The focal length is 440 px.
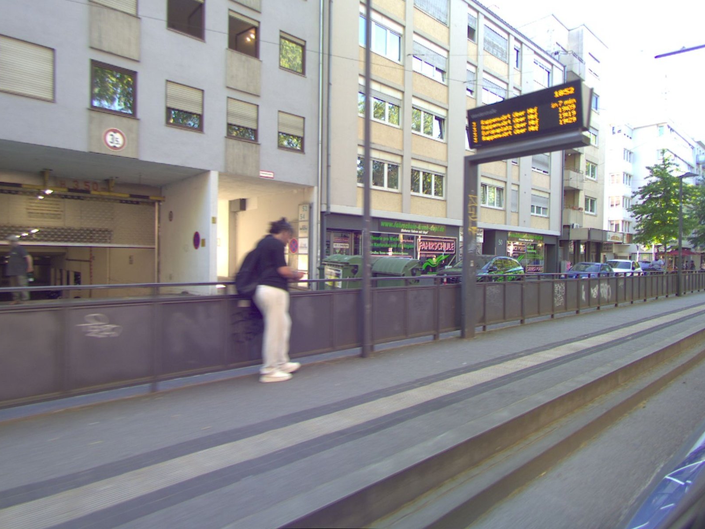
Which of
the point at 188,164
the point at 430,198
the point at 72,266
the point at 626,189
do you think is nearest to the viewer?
the point at 188,164

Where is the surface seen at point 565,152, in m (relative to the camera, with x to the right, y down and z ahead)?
(16.27, -8.27, 34.38)

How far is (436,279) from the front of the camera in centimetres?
679

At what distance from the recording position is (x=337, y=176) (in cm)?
1708

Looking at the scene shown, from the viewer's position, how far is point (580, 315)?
32.3 feet

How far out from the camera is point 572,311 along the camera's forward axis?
1067 cm

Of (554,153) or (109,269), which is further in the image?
(554,153)

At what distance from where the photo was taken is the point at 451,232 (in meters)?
22.9

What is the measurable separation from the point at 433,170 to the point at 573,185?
18.0 m

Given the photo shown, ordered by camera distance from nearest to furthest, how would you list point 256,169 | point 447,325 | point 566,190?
1. point 447,325
2. point 256,169
3. point 566,190

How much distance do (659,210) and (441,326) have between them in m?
36.7

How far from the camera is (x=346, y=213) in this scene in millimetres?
17740

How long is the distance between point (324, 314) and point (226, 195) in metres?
15.8

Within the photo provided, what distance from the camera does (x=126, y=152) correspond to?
11.9 metres

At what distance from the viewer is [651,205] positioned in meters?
35.5

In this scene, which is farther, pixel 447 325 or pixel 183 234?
pixel 183 234

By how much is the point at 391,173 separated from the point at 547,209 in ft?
50.8

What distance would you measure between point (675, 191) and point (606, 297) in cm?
3064

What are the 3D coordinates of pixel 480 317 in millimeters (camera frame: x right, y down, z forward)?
(2178, 865, 7625)

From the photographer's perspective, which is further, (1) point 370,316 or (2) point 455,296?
(2) point 455,296

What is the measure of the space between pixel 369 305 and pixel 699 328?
624 cm

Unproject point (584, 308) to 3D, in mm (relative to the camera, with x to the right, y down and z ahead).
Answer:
(5854, 1073, 11482)

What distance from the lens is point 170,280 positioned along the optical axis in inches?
152
